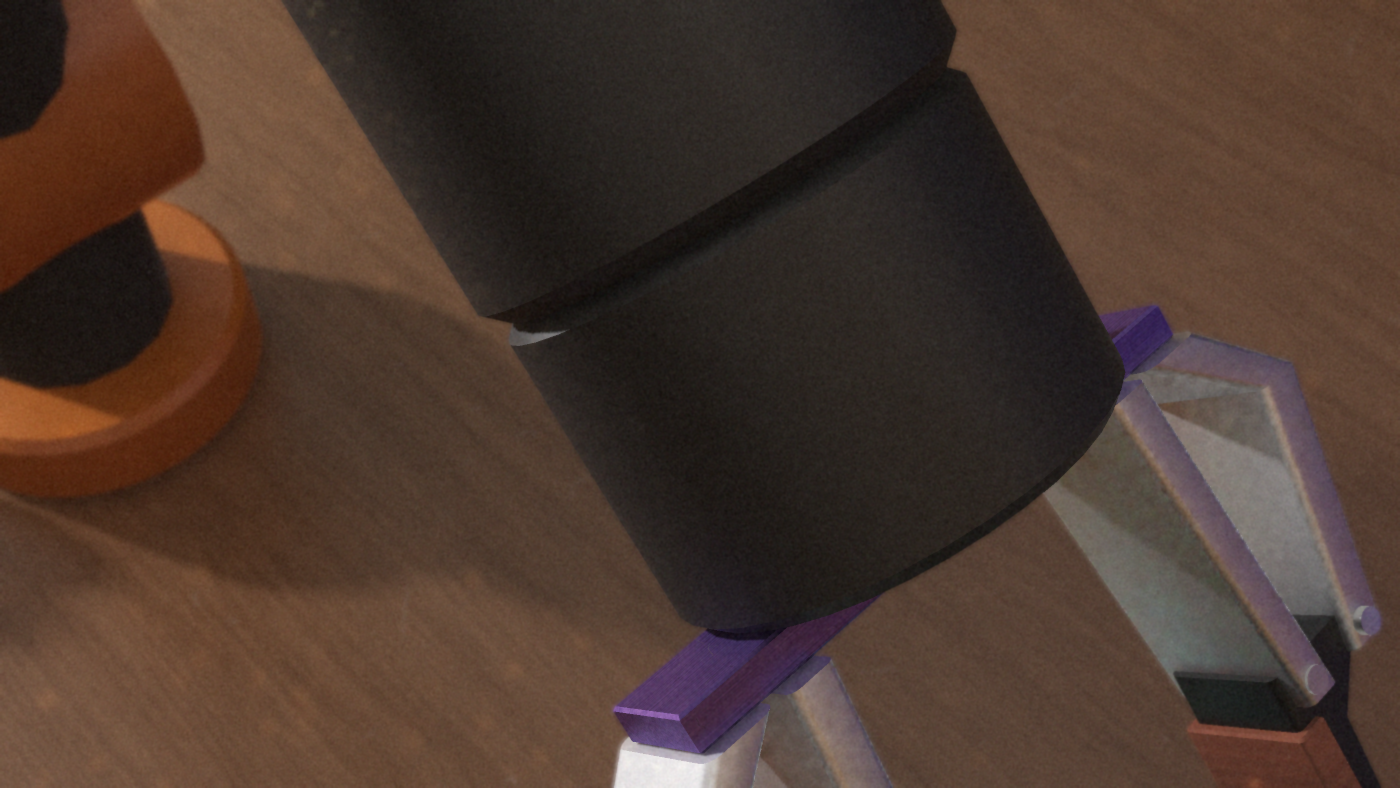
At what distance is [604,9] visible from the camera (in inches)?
7.64

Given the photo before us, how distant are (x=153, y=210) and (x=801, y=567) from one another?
53.8cm

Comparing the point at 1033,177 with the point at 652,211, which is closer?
the point at 652,211

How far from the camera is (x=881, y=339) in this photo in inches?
8.08

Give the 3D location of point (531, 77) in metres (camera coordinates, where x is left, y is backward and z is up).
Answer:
(0.019, -0.197, 0.036)

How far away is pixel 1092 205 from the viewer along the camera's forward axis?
0.729 meters

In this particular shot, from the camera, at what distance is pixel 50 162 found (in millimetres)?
554

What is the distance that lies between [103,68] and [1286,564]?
1.379 ft

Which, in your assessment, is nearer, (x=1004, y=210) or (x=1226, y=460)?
(x=1004, y=210)

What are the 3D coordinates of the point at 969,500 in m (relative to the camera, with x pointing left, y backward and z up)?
(-0.032, -0.210, -0.013)

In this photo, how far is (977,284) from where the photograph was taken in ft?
0.690

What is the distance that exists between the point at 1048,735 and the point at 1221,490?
32.2 cm

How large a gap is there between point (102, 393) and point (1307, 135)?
50.5 centimetres

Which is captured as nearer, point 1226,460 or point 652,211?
point 652,211

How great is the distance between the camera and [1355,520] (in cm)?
63.3

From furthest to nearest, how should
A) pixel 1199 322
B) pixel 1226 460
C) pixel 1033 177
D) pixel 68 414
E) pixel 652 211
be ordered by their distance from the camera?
pixel 1033 177 > pixel 1199 322 > pixel 68 414 > pixel 1226 460 > pixel 652 211

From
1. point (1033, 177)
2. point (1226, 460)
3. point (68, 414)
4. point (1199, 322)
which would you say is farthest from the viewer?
point (1033, 177)

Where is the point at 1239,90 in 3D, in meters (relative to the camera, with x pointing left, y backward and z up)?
(-0.237, -0.768, 0.134)

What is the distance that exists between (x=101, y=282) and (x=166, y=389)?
1.87 inches

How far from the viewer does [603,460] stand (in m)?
0.225

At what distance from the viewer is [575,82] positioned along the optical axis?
0.197 m

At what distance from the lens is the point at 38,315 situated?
1.990 ft
